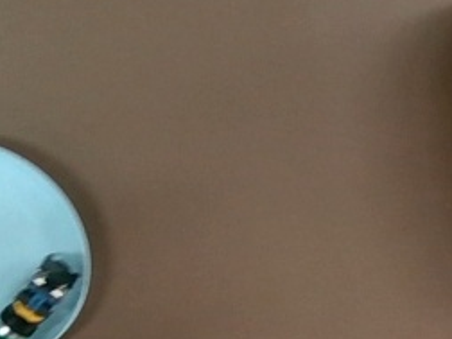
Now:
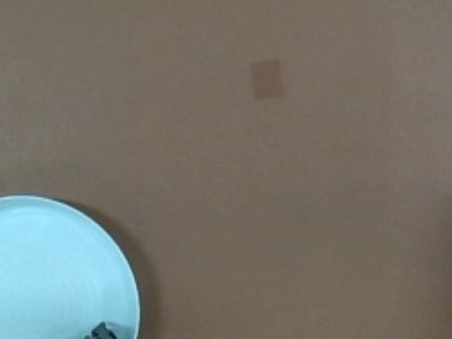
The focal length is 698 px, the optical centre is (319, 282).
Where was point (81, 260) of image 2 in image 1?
[7, 195]
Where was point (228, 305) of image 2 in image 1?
[174, 208]
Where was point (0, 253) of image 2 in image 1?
out of view
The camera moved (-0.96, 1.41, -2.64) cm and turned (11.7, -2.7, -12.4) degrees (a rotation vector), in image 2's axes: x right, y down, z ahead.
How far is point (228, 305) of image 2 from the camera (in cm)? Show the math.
Same point in image 1: (174, 208)
Lens distortion: small
With the camera's turn undone = (174, 208) rotated by (-11.7, 2.7, 12.4) degrees = (212, 324)
Parallax in y = 324 - 305 = 19 px
Pixels from centre = 324 - 282 = 42 px
Depth = (focal length * move down - pixels from centre * move ahead) / parallax = (698 * 1.41 - 42 * (-2.64)) / 19 = (984.18 - (-110.88)) / 19 = 1095.06 / 19 = 57.6 cm
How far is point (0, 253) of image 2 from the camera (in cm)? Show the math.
Same point in image 1: out of view, so can't triangulate
Depth by eye ≈ 58.1 cm
